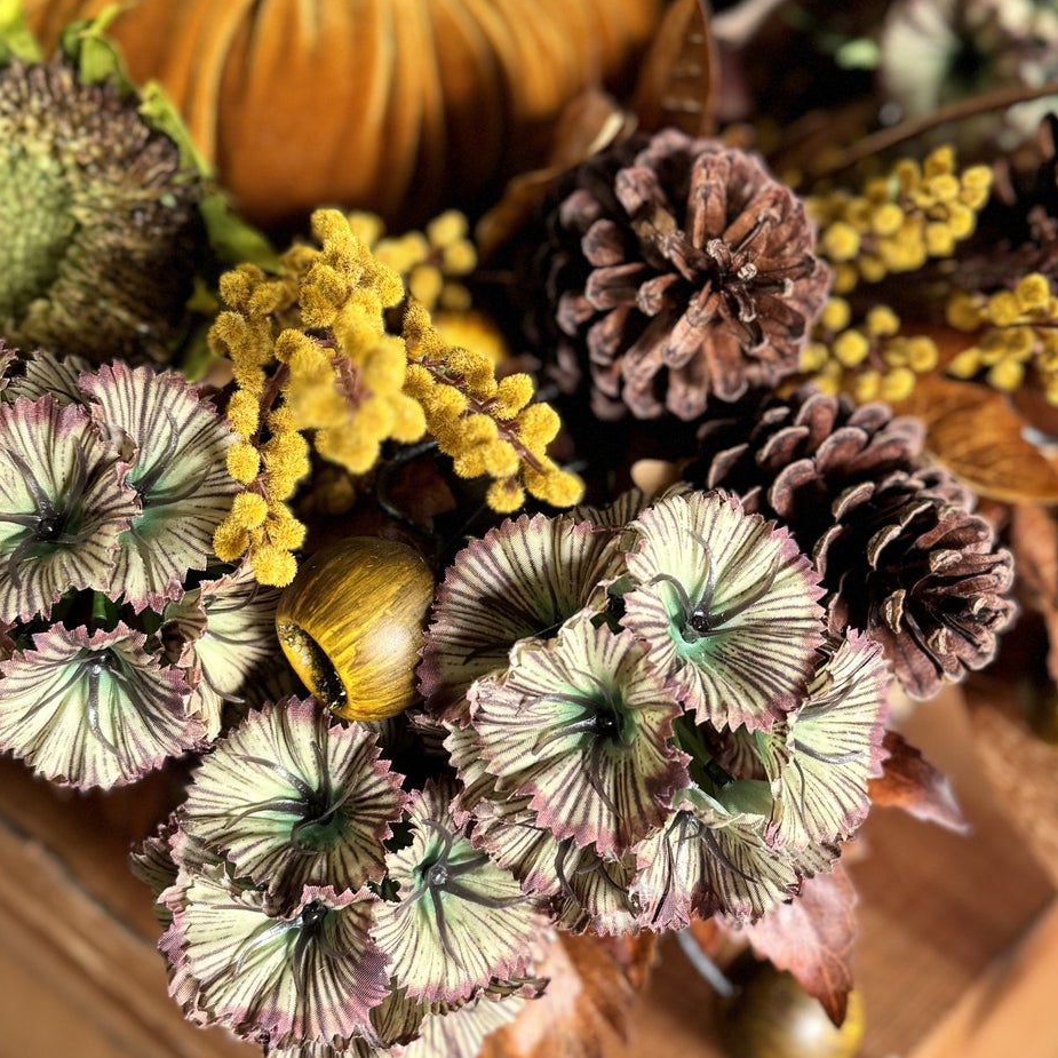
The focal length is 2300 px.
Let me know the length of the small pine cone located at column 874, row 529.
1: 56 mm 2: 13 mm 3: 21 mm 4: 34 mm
1: 56 mm

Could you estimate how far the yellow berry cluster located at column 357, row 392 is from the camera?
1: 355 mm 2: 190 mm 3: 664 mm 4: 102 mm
1: 355 mm

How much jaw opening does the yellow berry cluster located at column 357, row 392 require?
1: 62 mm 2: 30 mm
1: 62 mm

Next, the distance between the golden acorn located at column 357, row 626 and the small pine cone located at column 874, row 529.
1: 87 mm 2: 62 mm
1: 87 mm

